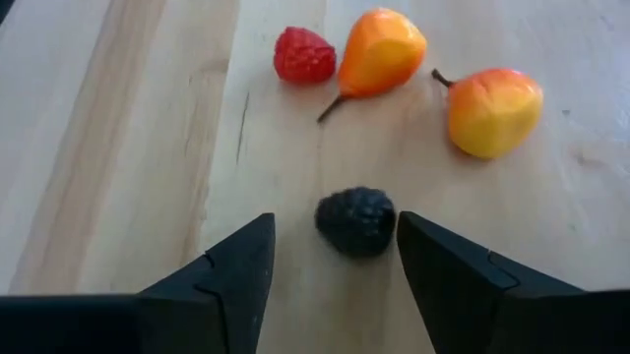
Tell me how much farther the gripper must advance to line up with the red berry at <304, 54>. ~4.2 cm
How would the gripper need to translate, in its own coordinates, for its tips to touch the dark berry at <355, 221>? right: 0.3 cm, up: 0.7 cm, back: 0.7 cm
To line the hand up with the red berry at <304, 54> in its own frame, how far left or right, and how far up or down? left: 1.4 cm, up: 5.6 cm
